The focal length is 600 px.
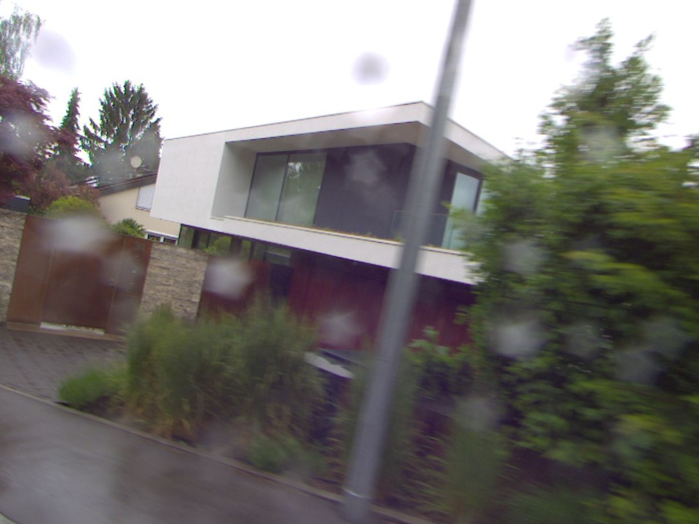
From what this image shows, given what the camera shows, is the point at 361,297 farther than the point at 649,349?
Yes

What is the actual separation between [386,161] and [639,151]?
40.2 feet

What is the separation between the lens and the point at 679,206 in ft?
10.5

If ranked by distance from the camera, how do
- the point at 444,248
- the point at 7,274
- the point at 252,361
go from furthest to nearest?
the point at 7,274 → the point at 444,248 → the point at 252,361

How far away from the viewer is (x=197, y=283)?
13.5m

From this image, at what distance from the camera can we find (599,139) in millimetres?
3198

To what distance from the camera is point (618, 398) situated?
10.2 ft

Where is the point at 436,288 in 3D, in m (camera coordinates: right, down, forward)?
(1.54, 0.46, 10.46)

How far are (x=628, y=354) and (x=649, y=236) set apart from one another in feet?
3.19

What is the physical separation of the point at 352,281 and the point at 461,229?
8.18 meters

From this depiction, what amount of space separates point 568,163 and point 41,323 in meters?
10.8

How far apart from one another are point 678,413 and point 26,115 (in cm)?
1256

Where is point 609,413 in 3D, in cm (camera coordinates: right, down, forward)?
(151, 85, 338)

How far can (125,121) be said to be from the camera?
2145 inches

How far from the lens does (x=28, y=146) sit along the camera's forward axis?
11.7 meters

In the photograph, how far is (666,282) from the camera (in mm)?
3298

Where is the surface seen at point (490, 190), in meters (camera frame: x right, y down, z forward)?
(1.12, -0.54, 4.71)

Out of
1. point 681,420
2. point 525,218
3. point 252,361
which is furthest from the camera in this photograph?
point 252,361

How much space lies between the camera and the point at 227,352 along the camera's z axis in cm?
500

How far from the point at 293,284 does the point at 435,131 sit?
11.6 m

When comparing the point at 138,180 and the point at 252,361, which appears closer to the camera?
the point at 252,361

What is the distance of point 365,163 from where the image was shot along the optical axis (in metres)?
16.5

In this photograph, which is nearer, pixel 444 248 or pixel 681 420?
pixel 681 420
